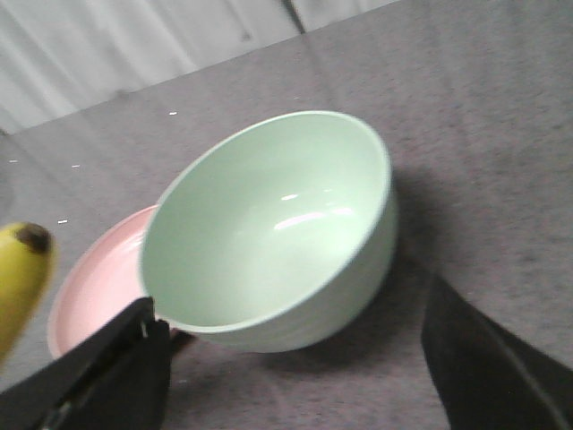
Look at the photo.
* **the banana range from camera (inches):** 8.6
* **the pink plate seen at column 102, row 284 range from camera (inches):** 18.9
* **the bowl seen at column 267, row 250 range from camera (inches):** 15.4
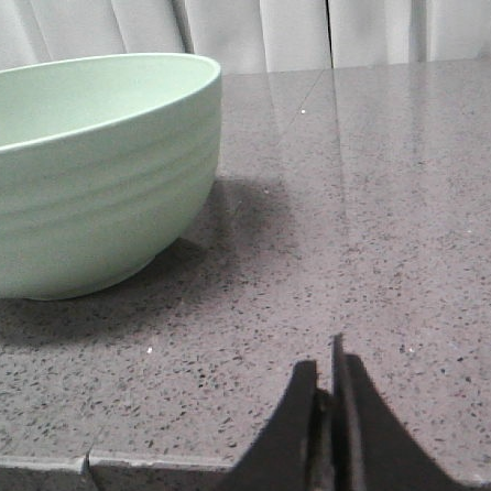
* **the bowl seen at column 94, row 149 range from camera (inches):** 8.3
